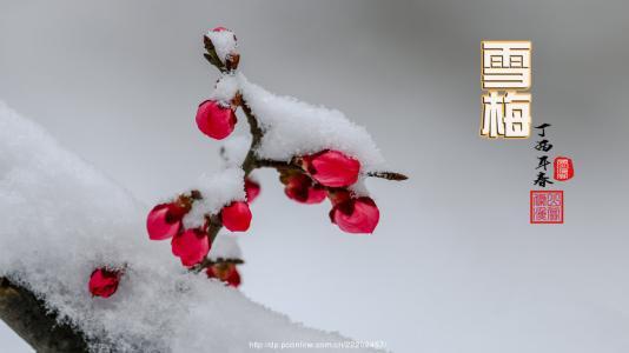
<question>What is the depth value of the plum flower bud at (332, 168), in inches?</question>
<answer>It's roughly 7.4 in from the lens.</answer>
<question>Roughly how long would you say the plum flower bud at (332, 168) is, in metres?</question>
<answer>Roughly 0.011 m.</answer>
